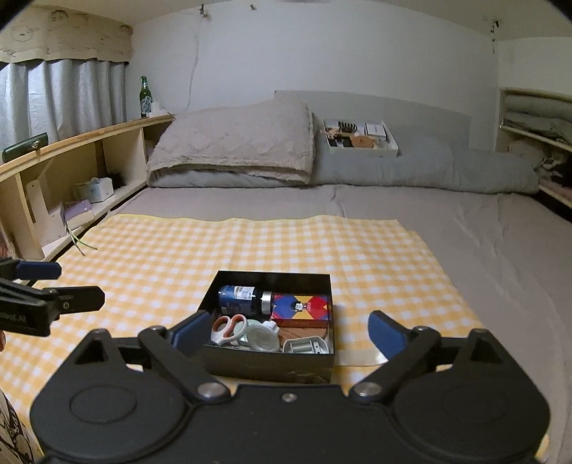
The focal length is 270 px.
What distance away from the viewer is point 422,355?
7.1cm

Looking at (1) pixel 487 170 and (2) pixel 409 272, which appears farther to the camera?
(1) pixel 487 170

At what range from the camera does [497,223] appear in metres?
0.708

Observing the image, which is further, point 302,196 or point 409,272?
point 302,196

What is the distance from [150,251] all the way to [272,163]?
55.4 centimetres

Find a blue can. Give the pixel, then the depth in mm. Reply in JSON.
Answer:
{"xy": [238, 298], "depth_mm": 397}

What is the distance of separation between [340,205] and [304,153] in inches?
10.07

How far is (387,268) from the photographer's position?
522 millimetres

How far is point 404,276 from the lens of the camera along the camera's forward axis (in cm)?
49.8

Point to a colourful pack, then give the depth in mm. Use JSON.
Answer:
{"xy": [300, 307], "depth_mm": 396}

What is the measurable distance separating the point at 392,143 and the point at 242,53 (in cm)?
86.2

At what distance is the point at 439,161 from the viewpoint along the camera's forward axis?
999mm

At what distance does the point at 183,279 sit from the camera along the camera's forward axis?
1.686 ft

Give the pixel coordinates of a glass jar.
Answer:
(263, 337)

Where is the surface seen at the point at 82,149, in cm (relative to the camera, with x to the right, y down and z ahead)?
(-90.8, -42.4, 83.0)

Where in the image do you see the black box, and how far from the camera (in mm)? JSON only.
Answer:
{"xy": [324, 357], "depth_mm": 275}

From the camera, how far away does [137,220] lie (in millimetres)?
728

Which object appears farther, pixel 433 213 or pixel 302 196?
pixel 302 196

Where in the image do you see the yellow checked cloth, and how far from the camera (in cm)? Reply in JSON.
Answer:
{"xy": [179, 250], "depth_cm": 61.4}

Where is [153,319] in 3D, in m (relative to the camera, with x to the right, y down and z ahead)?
(-0.240, 0.127, 0.406)

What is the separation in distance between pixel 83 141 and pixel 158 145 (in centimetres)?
37.8

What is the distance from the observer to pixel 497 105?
41.57 inches
